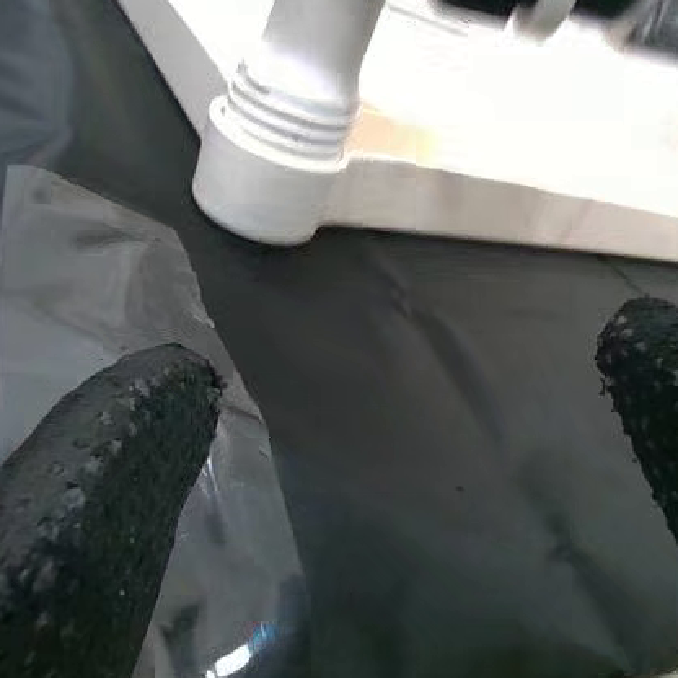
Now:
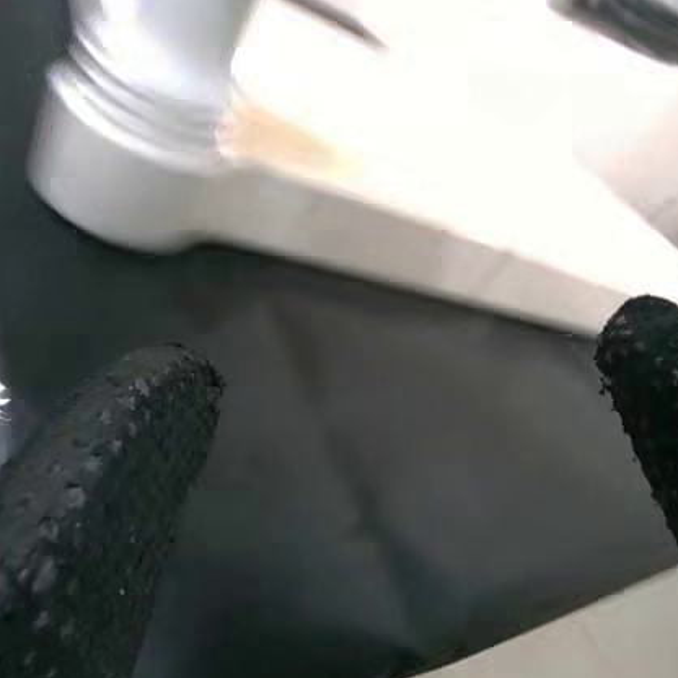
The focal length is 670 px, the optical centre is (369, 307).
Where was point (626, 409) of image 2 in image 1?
on the gripper
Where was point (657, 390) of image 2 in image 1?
on the gripper
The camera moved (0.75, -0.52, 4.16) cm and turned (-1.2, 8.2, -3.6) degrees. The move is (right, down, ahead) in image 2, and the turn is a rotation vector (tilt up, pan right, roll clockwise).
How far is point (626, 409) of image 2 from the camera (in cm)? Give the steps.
Same point in image 1: it moves with the camera, so can't triangulate
Depth: about 9.4 cm
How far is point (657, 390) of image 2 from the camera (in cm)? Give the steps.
Same point in image 1: it moves with the camera, so can't triangulate
Depth: about 8.5 cm
